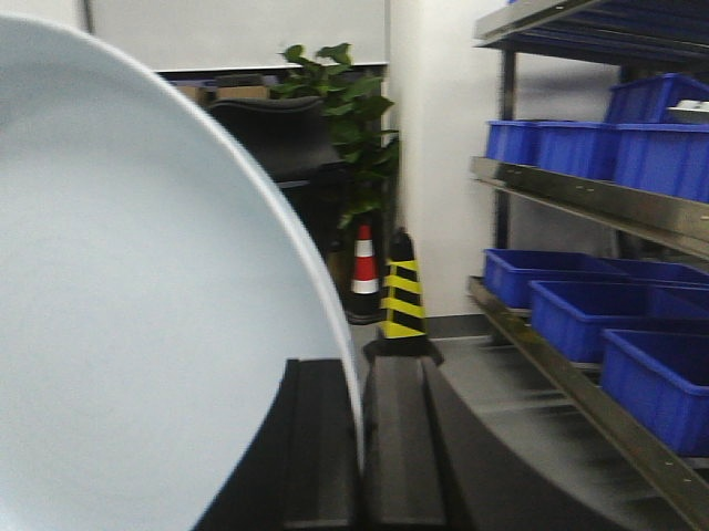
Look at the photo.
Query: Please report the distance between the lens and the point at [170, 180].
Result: ~5.5in
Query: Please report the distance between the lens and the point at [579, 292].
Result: ~75.9in
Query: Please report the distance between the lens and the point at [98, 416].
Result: ~6.0in
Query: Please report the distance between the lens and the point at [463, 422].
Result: ~3.3in
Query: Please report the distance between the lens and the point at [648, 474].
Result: ~50.0in
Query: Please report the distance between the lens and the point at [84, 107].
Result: ~5.5in
